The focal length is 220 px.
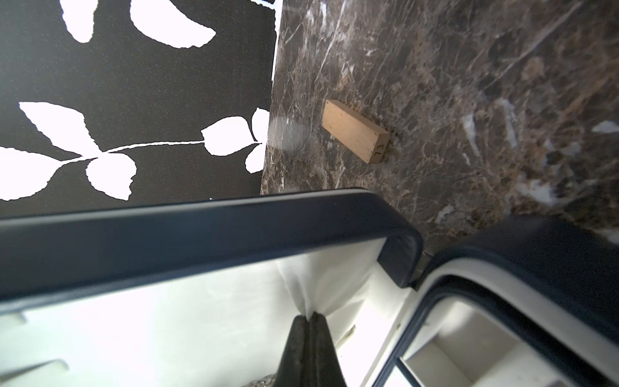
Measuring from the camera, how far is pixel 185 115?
33.1 cm

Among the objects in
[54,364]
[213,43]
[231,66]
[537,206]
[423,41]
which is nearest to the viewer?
[54,364]

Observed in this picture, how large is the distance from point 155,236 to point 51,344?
45 millimetres

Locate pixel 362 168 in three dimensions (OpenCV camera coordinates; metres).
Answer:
(0.052, -0.027, 0.201)

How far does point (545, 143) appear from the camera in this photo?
9.9cm

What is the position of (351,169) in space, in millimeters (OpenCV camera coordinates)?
(44, -27, 215)

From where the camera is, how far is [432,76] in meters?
0.14

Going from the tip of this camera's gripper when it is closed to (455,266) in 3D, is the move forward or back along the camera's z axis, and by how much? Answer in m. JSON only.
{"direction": "back", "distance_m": 0.018}

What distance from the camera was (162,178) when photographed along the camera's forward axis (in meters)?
0.39

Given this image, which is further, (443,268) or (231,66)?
(231,66)

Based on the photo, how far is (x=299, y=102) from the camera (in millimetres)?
279

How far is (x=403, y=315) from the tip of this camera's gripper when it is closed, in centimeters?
4.6

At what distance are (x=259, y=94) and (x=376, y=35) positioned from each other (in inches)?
9.34

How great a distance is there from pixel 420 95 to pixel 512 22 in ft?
0.16

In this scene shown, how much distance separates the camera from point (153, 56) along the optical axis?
27.0cm

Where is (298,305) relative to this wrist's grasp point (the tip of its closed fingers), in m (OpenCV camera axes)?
(-0.004, -0.006, 0.002)

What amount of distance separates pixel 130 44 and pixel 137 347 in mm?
313

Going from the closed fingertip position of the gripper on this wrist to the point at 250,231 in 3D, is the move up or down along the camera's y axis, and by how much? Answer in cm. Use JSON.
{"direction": "up", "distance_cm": 3.9}

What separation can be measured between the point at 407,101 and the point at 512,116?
0.198 feet

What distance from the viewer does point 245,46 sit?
305 mm

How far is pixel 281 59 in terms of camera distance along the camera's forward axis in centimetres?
30.0

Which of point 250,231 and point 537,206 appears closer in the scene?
point 250,231

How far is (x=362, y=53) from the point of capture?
18.0 centimetres

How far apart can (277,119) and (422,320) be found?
315mm

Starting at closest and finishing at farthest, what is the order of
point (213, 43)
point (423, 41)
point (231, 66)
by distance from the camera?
point (423, 41)
point (213, 43)
point (231, 66)

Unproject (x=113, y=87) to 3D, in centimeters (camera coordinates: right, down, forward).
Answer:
(-24.4, -13.1, 27.3)

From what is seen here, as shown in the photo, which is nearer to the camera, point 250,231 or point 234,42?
point 250,231
